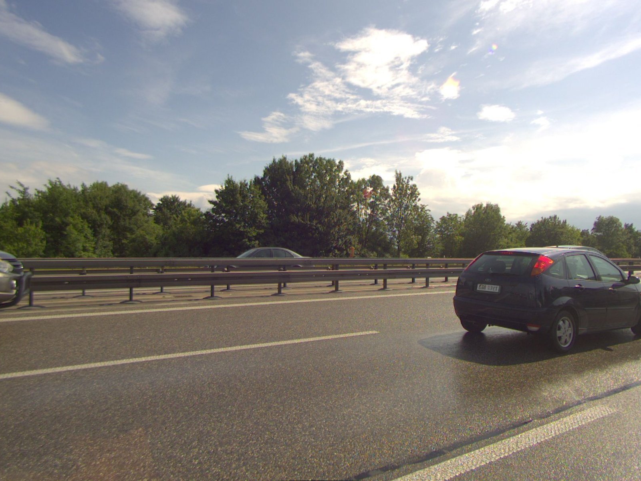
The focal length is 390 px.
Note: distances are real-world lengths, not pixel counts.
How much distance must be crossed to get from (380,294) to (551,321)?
19.8 feet

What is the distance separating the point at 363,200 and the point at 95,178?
1923 inches

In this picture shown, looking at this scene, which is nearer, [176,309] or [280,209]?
[176,309]

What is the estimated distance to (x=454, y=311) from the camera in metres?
5.91

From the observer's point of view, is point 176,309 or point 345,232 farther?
point 345,232

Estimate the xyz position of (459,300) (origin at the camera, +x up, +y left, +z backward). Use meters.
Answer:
(-0.89, -2.14, -6.08)

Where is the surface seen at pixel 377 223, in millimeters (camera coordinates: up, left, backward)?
(1889, -6435, -44358)

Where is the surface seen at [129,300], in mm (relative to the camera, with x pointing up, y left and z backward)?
(-1371, 4558, -9383)

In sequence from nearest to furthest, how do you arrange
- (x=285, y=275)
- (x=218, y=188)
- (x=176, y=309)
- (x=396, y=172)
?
(x=176, y=309)
(x=285, y=275)
(x=218, y=188)
(x=396, y=172)

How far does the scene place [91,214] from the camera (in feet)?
159

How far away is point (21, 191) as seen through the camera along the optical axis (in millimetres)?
45962

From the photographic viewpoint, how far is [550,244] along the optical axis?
61664 mm

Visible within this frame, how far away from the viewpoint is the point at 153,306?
8505 millimetres

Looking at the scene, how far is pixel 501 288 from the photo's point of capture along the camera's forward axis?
5.50 meters

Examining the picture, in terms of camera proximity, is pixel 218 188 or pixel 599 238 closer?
pixel 218 188

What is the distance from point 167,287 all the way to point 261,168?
34448mm

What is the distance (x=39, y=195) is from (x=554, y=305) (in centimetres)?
6454

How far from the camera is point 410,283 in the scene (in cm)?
1490

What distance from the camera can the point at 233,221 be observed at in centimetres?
3574

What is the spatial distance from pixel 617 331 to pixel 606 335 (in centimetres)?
49

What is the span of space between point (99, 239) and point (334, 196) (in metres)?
29.7

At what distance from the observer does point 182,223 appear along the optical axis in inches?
1549

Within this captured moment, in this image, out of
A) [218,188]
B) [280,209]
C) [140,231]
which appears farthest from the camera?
[280,209]
